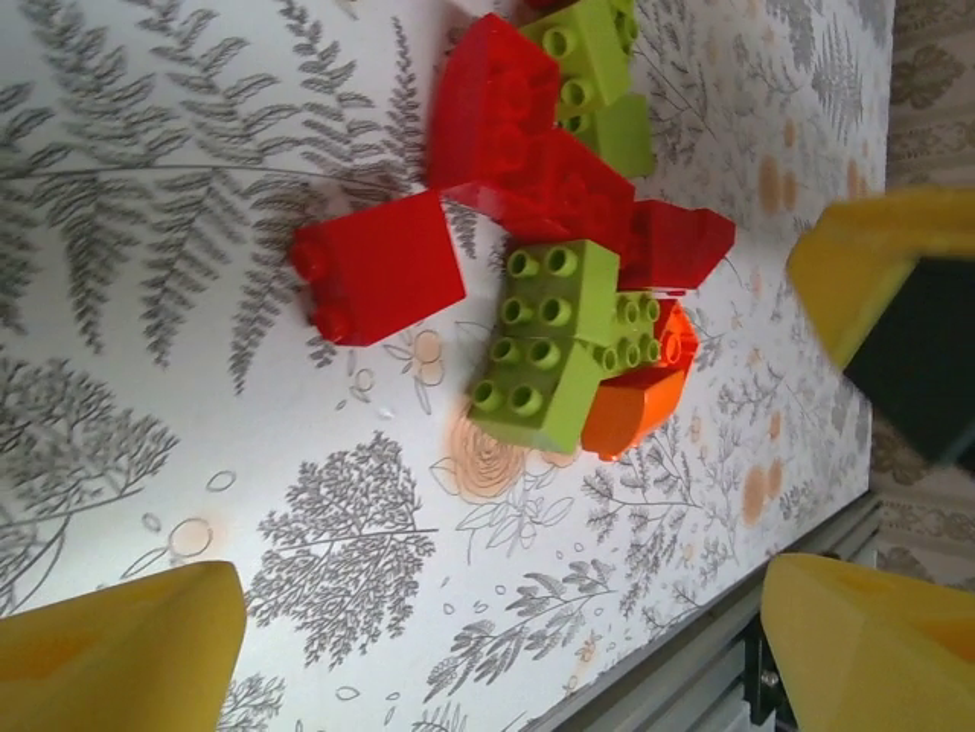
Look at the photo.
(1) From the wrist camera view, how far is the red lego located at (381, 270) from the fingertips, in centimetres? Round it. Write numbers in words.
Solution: Nine centimetres.
